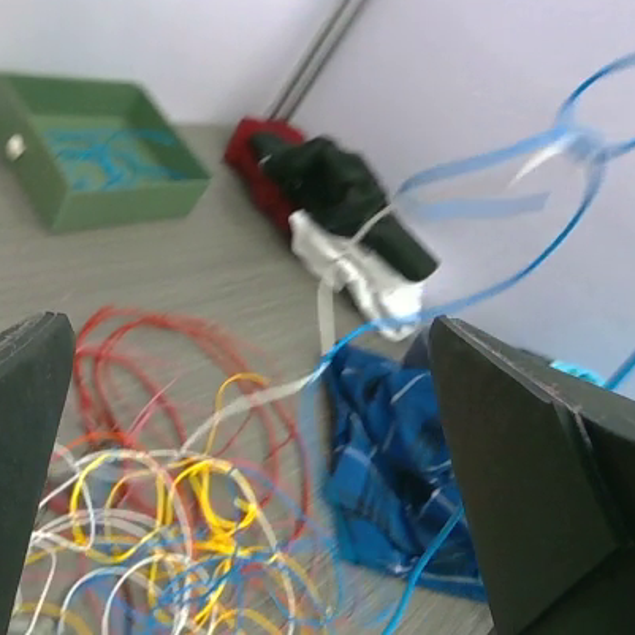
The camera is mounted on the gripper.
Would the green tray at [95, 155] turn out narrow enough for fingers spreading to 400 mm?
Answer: yes
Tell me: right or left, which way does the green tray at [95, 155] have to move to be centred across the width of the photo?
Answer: right
